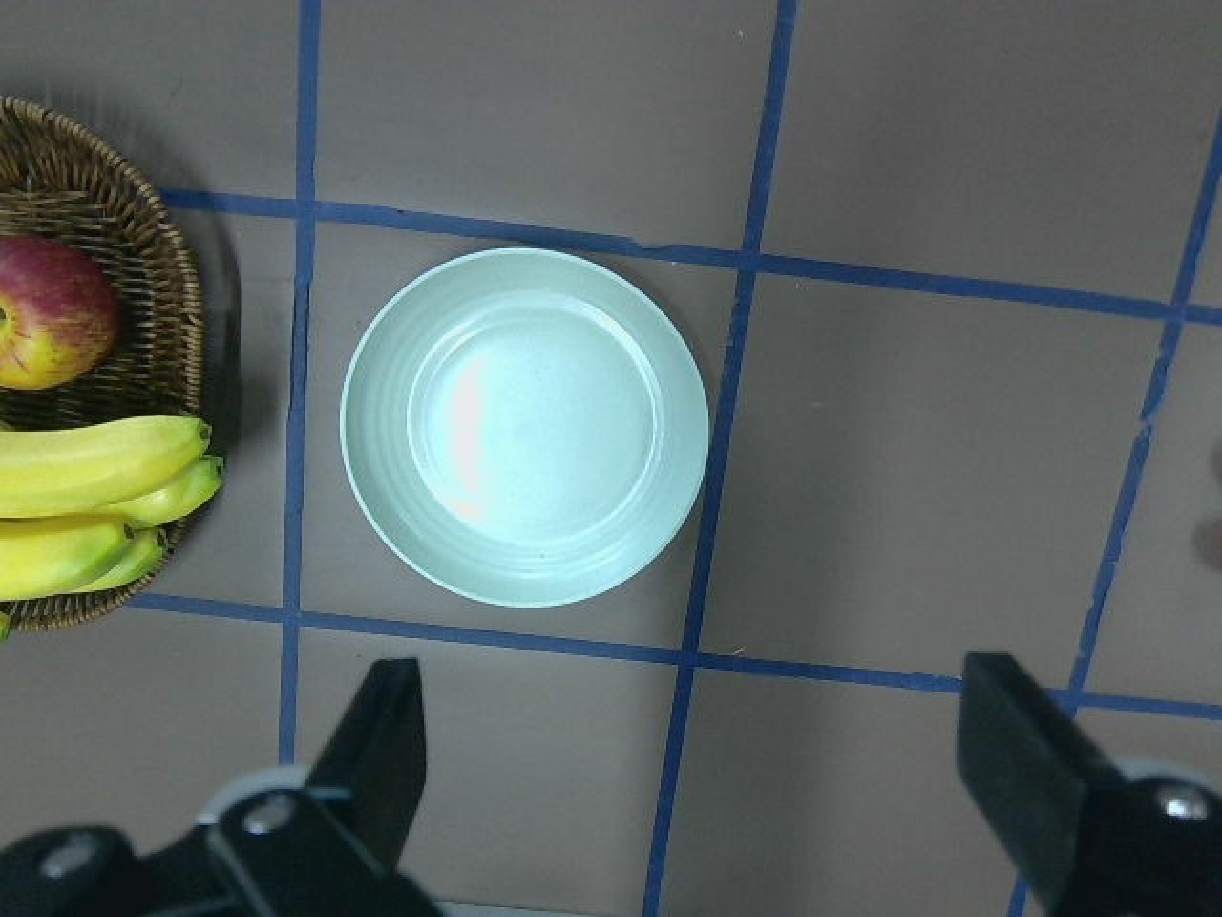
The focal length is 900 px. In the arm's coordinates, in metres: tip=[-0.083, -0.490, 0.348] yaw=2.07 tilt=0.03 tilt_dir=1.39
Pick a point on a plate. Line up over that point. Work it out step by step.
Plate: at (524, 405)
Where the gripper would land: (645, 388)
Error right in the image: about -0.066 m
Error up in the image: about -0.008 m
Image right, in the arm's axes = (cos(yaw), sin(yaw)) = (cos(2.07), sin(2.07)) = (-0.479, 0.878)
Image up, in the arm's axes = (-sin(yaw), cos(yaw)) = (-0.878, -0.479)
Move = error right * image right + error up * image up = -0.066 * (-0.479, 0.878) + (-0.008) * (-0.878, -0.479) = (0.039, -0.054) m
Goal = tip + move = (-0.083, -0.490) + (0.039, -0.054) = (-0.044, -0.544) m
Length of the move = sqrt(0.039^2 + (-0.054)^2) = 0.067 m
Lined up already (within 0.02 m)? 0.067 >= 0.02, so no
